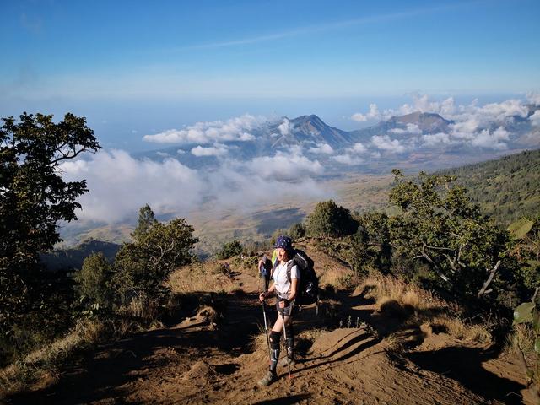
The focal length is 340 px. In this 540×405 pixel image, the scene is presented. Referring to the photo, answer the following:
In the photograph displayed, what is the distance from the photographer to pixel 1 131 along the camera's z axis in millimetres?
9125

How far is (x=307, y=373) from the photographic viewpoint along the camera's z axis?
5.94 m

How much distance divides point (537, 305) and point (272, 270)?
425cm

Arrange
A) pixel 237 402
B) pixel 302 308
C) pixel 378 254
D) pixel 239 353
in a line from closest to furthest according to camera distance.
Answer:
pixel 237 402 → pixel 239 353 → pixel 302 308 → pixel 378 254

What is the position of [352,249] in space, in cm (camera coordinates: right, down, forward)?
(692, 394, 2836)

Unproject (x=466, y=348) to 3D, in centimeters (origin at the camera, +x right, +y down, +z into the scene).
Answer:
(448, 334, 771)

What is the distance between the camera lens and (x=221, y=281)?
60.0 feet

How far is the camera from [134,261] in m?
14.8

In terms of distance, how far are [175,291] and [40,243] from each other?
4.66m

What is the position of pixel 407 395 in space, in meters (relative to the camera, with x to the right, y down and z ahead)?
(2.09, 2.94, 5.14)

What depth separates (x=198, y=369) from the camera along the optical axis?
20.6 feet

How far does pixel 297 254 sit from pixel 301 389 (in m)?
2.15

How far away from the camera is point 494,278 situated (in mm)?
16188

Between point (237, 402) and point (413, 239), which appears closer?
point (237, 402)

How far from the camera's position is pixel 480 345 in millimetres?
7855

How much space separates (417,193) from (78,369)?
15.5 metres

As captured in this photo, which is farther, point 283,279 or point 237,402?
point 283,279

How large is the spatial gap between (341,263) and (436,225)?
23.5 feet

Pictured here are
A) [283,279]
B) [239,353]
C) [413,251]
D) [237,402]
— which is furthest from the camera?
[413,251]

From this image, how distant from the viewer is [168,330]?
27.5 ft

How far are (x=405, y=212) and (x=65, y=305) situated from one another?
50.7ft

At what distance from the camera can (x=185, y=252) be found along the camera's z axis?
1634 cm

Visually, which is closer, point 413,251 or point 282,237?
point 282,237
